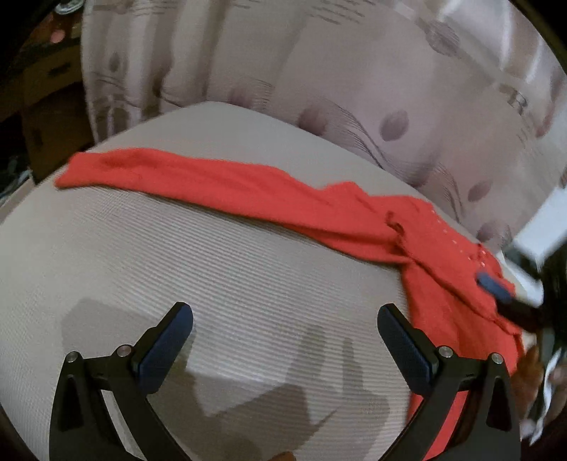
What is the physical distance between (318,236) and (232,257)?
8.0 centimetres

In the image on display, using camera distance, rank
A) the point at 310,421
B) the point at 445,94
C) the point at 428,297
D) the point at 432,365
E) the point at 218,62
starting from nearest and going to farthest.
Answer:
the point at 432,365
the point at 310,421
the point at 428,297
the point at 445,94
the point at 218,62

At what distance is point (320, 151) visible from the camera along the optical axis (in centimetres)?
35.4

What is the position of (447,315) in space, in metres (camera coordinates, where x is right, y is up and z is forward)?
(0.187, -0.087, 0.187)

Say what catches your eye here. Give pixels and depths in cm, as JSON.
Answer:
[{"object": "leaf-patterned curtain", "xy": [319, 71], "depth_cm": 30.6}, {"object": "grey textured cushion", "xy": [177, 269], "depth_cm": 14.8}]

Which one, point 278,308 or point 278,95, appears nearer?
point 278,308

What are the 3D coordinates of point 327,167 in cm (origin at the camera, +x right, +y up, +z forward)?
(6.8, 11.0, 32.3)

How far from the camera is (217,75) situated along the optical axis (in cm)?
35.8

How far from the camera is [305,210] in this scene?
192 mm

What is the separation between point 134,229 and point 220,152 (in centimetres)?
16.0

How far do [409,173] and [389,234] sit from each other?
0.272 metres

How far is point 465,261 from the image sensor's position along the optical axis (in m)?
0.276

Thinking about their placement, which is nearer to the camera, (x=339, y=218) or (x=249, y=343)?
(x=249, y=343)

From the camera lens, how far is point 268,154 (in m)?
0.299

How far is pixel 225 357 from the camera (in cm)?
12.2

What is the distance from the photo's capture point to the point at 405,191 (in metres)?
0.373

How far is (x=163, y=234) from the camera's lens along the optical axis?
16.3 centimetres

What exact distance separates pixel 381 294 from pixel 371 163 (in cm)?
32.5
